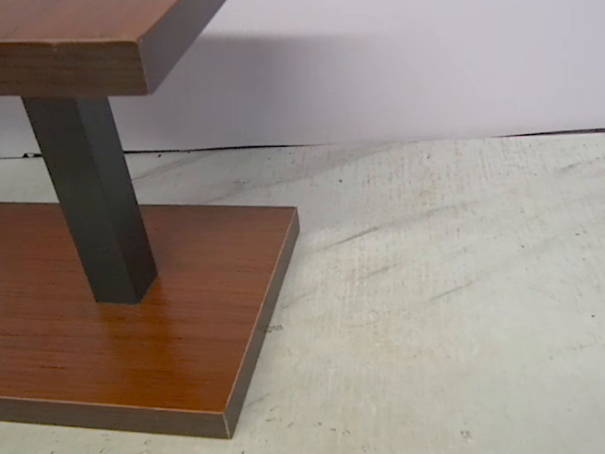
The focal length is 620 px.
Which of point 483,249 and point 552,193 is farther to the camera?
point 552,193

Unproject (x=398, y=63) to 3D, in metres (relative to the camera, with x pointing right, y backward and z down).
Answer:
(0.072, -0.460, -0.111)

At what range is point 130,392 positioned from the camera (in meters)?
0.282

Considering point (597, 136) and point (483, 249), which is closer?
point (483, 249)

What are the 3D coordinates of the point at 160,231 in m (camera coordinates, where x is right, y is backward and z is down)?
(-0.086, -0.386, 0.003)

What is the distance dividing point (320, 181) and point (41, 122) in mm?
208

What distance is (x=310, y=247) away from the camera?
385 millimetres

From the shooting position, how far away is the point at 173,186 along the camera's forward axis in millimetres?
468

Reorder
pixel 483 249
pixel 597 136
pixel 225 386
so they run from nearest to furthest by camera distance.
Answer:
pixel 225 386
pixel 483 249
pixel 597 136

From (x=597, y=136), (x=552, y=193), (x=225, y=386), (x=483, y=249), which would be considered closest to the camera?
(x=225, y=386)

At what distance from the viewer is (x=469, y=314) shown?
0.321m

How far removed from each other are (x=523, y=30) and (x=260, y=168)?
211 mm

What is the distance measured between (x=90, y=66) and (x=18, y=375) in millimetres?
166

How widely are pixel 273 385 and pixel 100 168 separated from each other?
124mm

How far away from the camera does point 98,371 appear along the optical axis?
296 millimetres

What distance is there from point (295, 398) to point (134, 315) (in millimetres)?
97

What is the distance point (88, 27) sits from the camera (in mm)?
203

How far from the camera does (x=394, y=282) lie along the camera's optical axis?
0.348 metres

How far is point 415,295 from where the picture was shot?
338 millimetres

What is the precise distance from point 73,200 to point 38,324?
69mm

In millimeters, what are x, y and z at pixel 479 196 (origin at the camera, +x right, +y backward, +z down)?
(120, -412, -18)

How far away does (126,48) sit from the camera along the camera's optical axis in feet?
0.632
